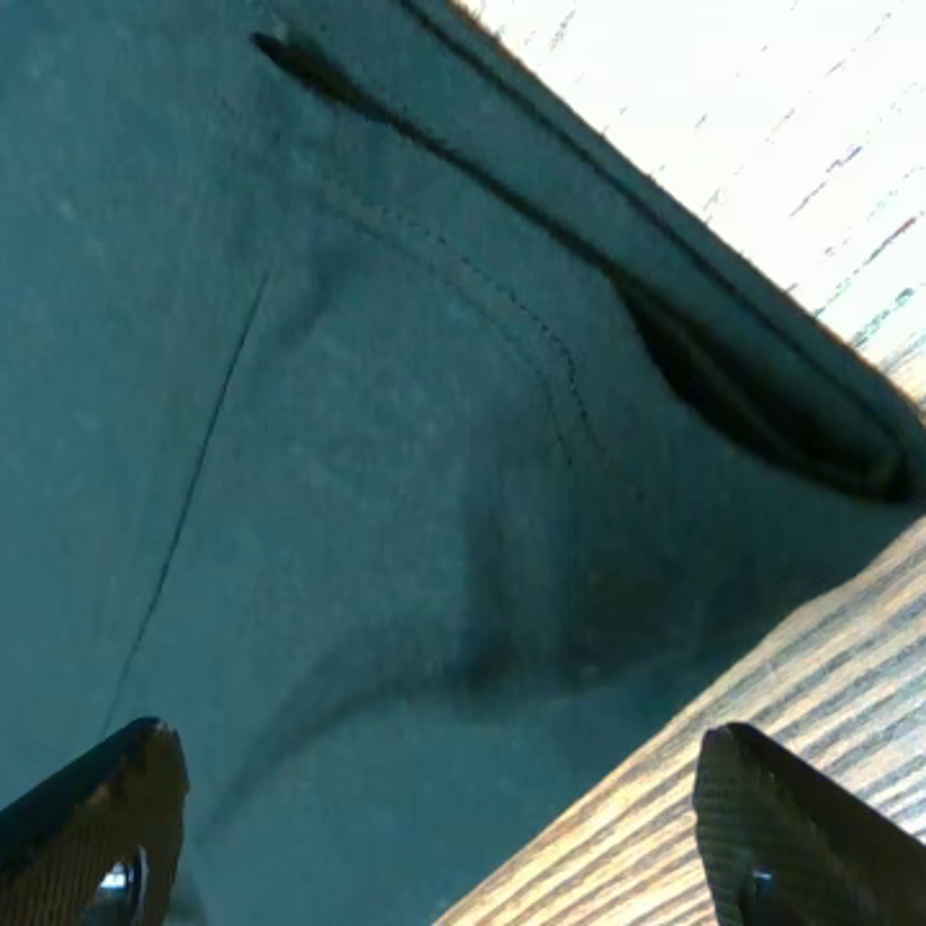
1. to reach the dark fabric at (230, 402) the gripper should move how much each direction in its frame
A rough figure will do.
left 5 centimeters / up 1 centimeter / forward 10 centimeters
